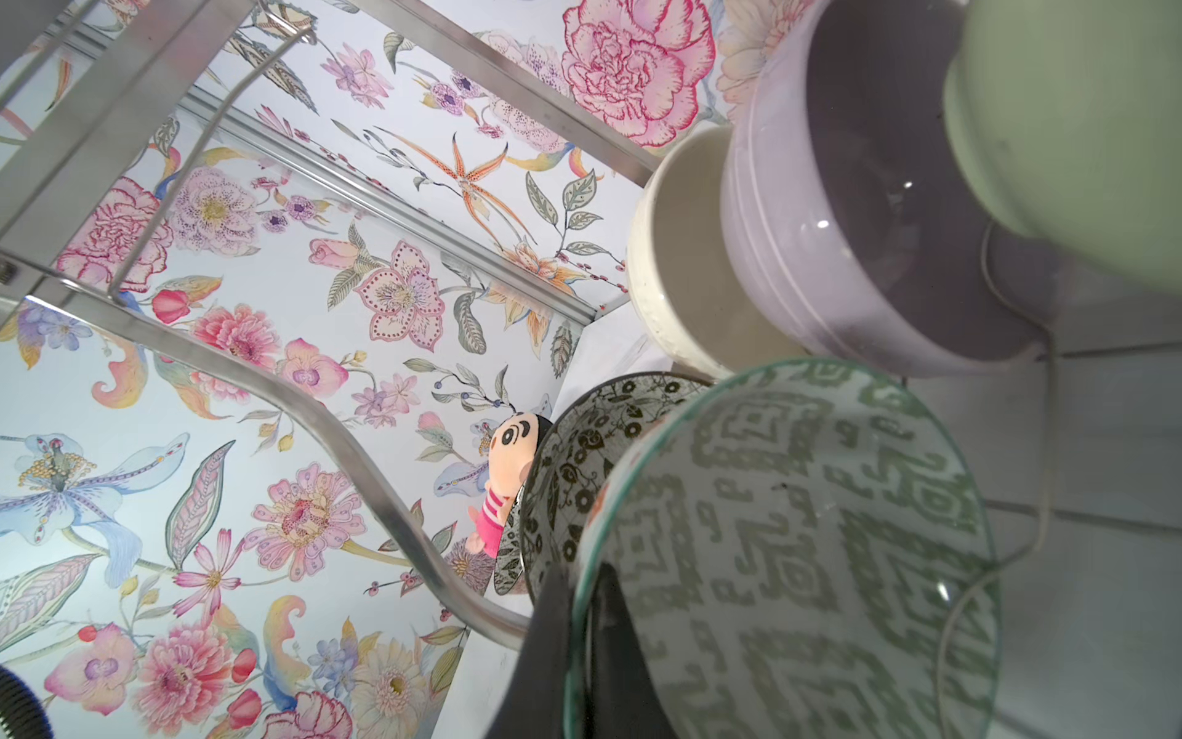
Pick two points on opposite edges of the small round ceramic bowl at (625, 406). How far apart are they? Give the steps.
Physical size ≈ 8.6 cm
Edges: (520, 548), (654, 372)
Apparent size = √((654 − 520)² + (548 − 372)²) = 221 px
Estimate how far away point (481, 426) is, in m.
0.722
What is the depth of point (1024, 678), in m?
0.123
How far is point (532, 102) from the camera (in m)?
0.246
